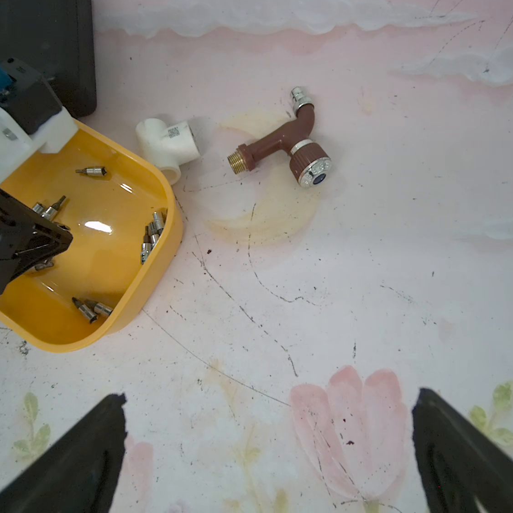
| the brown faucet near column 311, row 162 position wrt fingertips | 4 centimetres to the right, 1 centimetre up, 23 centimetres forward. |
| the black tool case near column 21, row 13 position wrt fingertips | 26 centimetres to the left, 14 centimetres up, 32 centimetres forward. |
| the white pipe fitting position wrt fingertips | 10 centimetres to the left, 2 centimetres up, 25 centimetres forward. |
